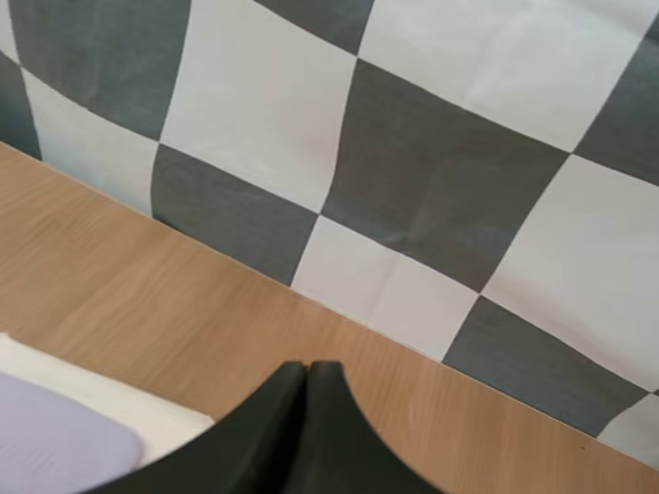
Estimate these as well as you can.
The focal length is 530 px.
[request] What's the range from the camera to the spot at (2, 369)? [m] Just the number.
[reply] 0.296
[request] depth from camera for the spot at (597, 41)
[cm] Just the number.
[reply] 28.7
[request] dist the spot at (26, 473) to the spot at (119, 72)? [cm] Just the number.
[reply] 32.6
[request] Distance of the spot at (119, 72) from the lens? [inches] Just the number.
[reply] 17.9
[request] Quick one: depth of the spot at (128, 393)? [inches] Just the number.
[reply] 12.2
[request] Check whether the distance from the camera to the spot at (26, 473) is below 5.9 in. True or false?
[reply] false
